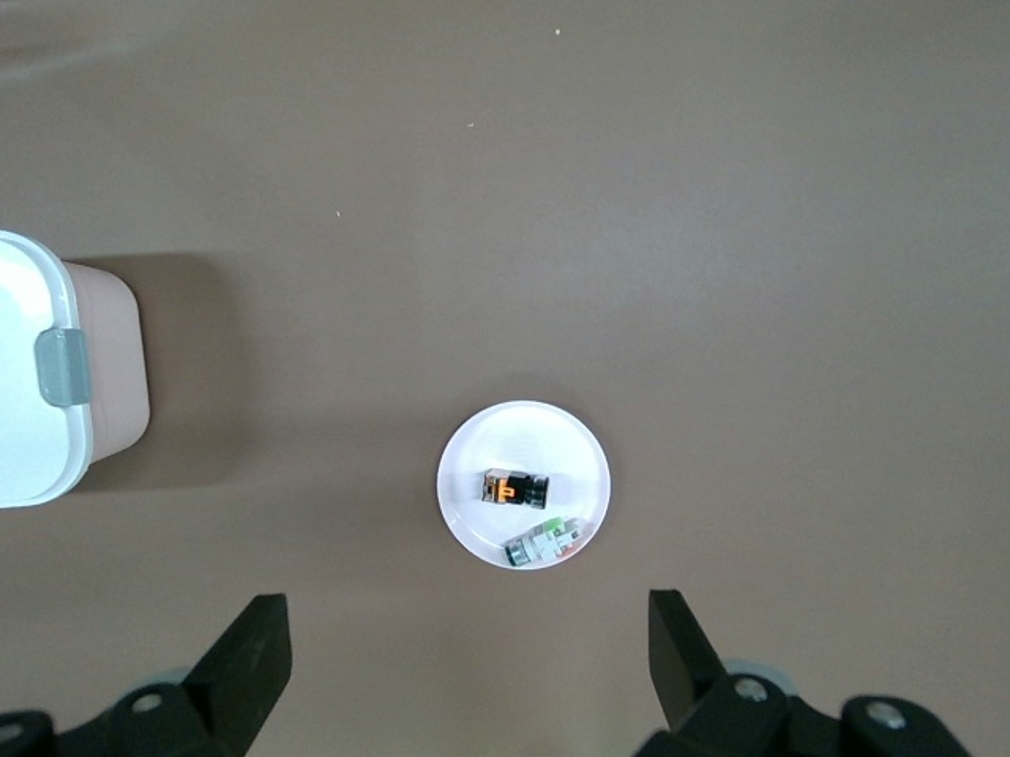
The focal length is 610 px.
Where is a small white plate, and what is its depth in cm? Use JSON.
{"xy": [579, 461], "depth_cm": 66.0}
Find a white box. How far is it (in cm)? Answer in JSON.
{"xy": [29, 458], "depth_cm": 51.8}
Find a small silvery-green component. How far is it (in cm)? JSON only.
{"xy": [545, 546], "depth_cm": 64.3}
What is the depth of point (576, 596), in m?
0.678
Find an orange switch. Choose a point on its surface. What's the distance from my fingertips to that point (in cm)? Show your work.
Where the fingertips would meet: at (468, 603), depth ≈ 16.4 cm
Orange switch: at (518, 488), depth ≈ 63.0 cm
Forward = object depth − fingertip depth = 63.0 − 16.4 = 46.6 cm
Right of the fingertips ≈ 2.1 cm
Down from the fingertips ≈ 5.1 cm
Total distance = √(forward² + right² + down²) = √(46.6² + 2.1² + 5.1²) = 46.9 cm
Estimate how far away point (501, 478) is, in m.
0.633
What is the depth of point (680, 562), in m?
0.670
